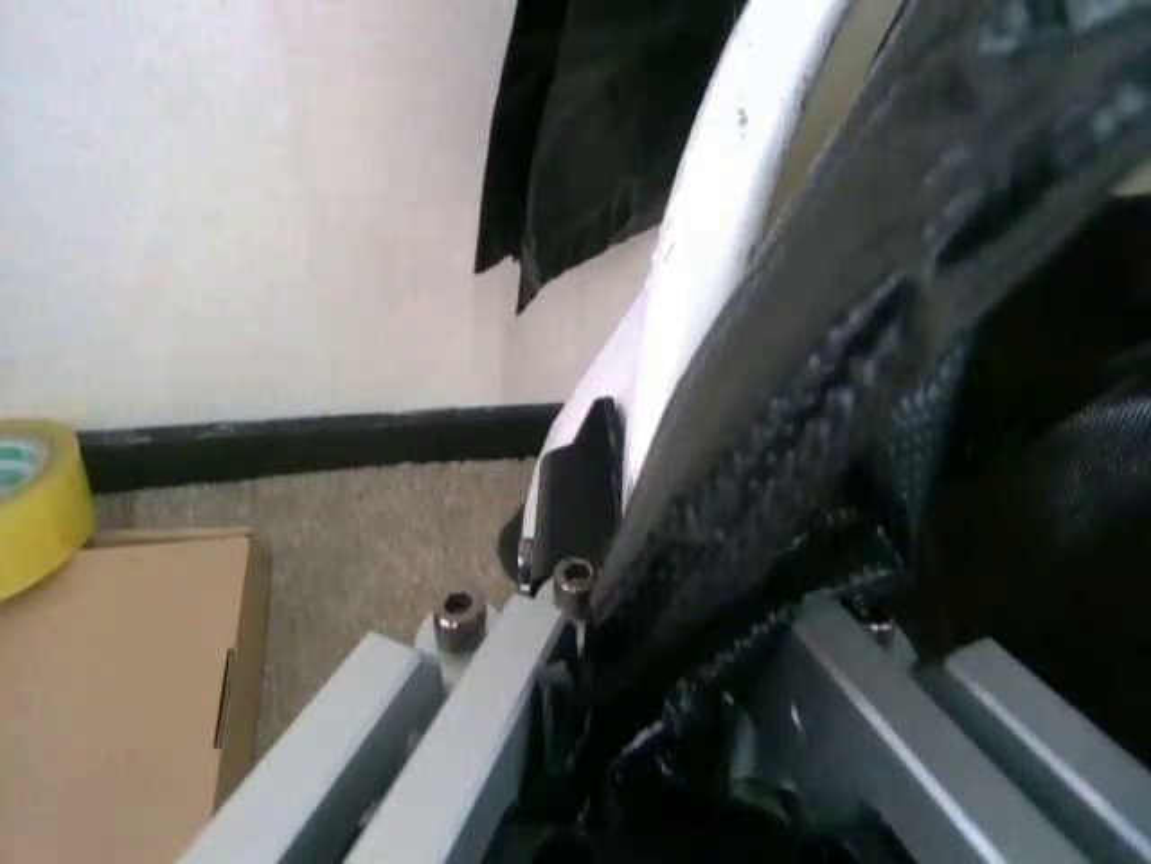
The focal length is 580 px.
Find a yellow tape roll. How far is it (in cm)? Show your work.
Pixel: (45, 499)
Edge pixels: (47, 422), (47, 575)
Size in pixels = 575 − 422 = 153 px
Physical size ≈ 10.2 cm
Distance = focal length × physical size ÷ size in pixels = 580 × 10.2 ÷ 153 = 38.7 cm
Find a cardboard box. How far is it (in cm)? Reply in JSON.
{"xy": [133, 652], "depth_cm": 36.0}
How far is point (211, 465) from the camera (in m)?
0.489
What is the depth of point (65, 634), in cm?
35.6
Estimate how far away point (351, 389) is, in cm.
48.2
